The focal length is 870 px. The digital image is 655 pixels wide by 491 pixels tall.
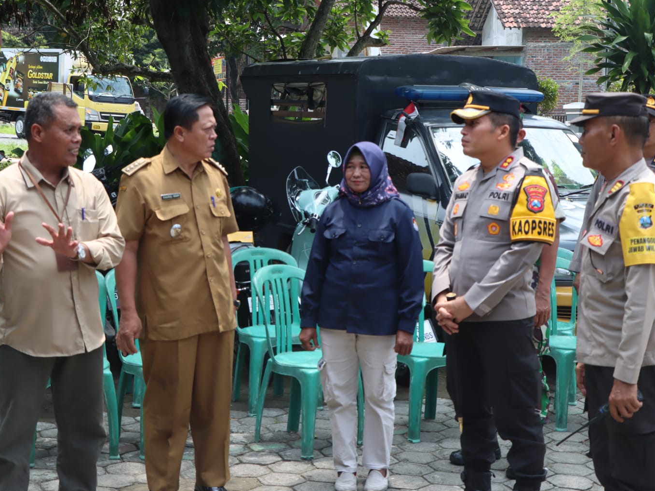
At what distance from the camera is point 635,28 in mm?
7960

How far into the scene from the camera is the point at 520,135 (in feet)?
12.8

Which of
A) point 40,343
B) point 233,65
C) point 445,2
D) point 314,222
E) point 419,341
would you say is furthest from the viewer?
point 233,65

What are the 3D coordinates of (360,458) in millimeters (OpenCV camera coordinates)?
(186, 1193, 4893)

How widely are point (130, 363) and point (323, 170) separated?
10.3 ft

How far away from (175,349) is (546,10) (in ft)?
103

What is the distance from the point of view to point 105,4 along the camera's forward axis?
34.6ft

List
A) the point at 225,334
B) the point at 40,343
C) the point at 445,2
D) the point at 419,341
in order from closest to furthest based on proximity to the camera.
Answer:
the point at 40,343 < the point at 225,334 < the point at 419,341 < the point at 445,2

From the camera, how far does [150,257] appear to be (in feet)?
12.9

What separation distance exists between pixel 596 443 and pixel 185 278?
187 cm

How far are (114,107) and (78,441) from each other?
1070 inches

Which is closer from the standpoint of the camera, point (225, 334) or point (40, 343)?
point (40, 343)

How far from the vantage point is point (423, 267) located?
562 centimetres

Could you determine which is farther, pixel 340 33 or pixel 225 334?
pixel 340 33

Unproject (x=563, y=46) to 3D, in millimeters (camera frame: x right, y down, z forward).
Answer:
(8811, -7425, 32876)

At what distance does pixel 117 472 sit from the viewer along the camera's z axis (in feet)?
15.0

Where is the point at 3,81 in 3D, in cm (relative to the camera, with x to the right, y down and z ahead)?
(-1247, -630, 3342)

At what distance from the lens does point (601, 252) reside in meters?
3.06

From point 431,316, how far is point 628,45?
364 cm

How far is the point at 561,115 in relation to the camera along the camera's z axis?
3201 centimetres

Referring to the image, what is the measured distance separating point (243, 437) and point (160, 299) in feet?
5.31

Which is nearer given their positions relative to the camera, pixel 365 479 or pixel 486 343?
pixel 486 343

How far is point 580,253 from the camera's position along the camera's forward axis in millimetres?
3411
